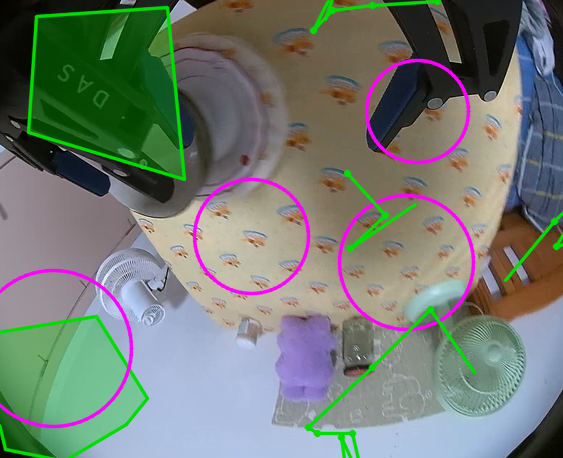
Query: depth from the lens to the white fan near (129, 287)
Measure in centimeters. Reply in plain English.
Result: In camera coordinates, the white fan near (129, 287) has a depth of 60.5 cm.
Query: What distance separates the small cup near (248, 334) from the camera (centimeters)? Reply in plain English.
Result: In this image, the depth of the small cup near (248, 334) is roughly 52.7 cm.
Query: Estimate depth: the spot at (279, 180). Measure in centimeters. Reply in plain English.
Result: The range from the camera to the spot at (279, 180) is 29.2 cm.
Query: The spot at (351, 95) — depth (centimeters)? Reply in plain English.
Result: The distance between the lens and the spot at (351, 95) is 20.7 cm.
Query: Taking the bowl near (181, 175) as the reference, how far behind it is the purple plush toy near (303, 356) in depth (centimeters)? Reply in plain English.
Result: From the camera, the purple plush toy near (303, 356) is more distant than the bowl near (181, 175) by 28.4 cm.
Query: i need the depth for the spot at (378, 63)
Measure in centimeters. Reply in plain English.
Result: The depth of the spot at (378, 63) is 17.6 cm.
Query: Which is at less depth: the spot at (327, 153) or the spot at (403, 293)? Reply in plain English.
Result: In the comparison between the spot at (327, 153) and the spot at (403, 293), the closer to the camera is the spot at (327, 153).
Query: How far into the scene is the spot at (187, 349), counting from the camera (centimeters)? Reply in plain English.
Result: From where the picture was taken, the spot at (187, 349) is about 61.8 cm away.
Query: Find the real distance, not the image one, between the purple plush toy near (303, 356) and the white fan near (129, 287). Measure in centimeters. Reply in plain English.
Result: Going straight from the purple plush toy near (303, 356) to the white fan near (129, 287) covers 58.6 cm.
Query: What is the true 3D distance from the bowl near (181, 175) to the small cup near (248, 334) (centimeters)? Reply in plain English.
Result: A straight line from the bowl near (181, 175) to the small cup near (248, 334) would be 48.4 cm long.
